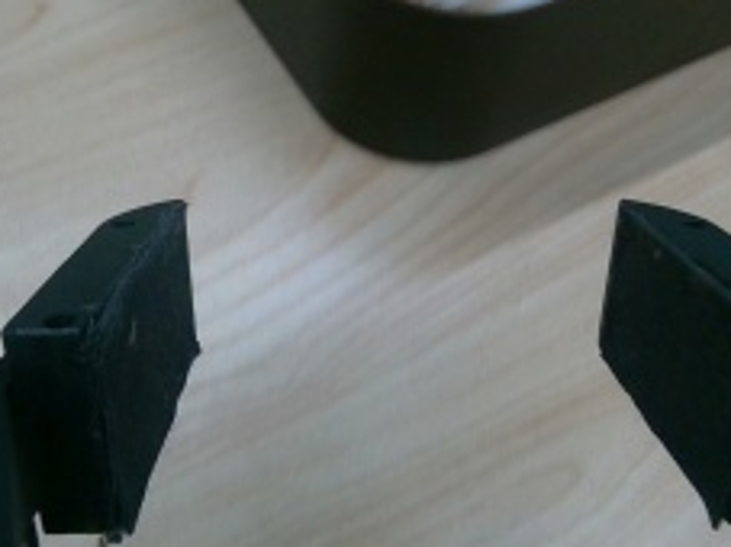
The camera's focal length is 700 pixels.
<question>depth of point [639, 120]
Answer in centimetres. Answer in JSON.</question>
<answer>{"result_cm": 25.1}</answer>
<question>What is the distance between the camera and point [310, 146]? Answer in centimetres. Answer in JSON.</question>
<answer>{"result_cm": 22.9}</answer>
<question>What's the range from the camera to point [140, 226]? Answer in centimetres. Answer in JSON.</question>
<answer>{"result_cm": 9.7}</answer>
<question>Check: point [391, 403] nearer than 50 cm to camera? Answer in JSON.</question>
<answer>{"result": true}</answer>
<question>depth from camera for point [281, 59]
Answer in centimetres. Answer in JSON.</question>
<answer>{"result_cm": 24.3}</answer>
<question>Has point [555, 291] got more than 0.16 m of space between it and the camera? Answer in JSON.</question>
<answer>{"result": true}</answer>
